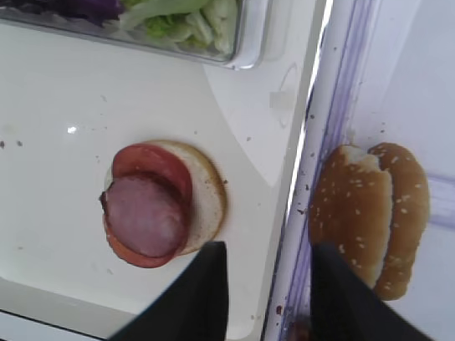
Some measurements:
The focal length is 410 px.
Estimate the meat patty at pixel (145, 212)'s real width, not how big it looks in the image.
a: 5.9 cm
b: 3.8 cm
Answer:
a: 5.9 cm
what depth is the meat patty at pixel (145, 212) at
a: 5.8 cm
b: 26.7 cm
c: 12.4 cm
d: 2.7 cm
Answer:
b: 26.7 cm
